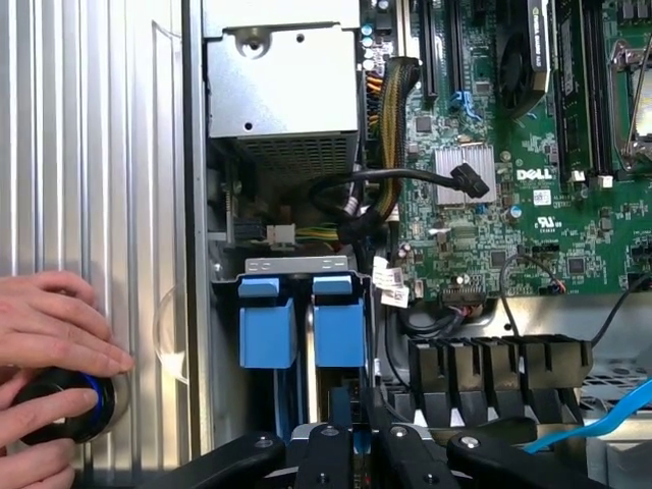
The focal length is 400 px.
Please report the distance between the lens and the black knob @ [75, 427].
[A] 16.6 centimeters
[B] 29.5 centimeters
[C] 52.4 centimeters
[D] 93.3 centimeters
[B] 29.5 centimeters
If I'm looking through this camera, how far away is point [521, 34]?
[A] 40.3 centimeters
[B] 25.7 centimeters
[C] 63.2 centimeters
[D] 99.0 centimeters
[B] 25.7 centimeters
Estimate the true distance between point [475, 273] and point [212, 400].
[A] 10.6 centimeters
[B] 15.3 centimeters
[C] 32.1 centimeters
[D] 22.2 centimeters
[D] 22.2 centimeters
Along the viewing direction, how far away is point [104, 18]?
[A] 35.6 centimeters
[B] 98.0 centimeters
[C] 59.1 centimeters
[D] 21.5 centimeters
[A] 35.6 centimeters
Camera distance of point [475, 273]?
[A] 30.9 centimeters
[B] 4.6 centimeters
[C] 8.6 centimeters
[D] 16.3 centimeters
[A] 30.9 centimeters
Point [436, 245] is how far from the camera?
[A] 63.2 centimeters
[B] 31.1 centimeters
[B] 31.1 centimeters
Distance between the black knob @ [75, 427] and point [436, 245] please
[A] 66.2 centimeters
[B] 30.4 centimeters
[B] 30.4 centimeters
